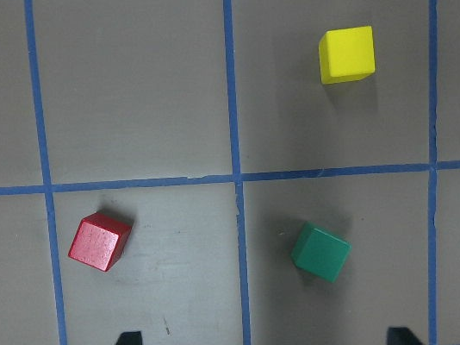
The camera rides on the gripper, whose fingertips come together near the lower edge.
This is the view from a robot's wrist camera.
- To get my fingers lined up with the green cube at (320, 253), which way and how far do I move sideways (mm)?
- Roughly 88 millimeters to the right.
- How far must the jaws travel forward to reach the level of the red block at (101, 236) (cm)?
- It's 30.0 centimeters.
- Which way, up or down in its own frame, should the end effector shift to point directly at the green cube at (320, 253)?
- It's down.
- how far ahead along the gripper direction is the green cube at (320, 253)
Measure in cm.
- About 29.3 centimeters.
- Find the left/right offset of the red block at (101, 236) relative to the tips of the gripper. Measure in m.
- 0.164 meters to the left, more or less.
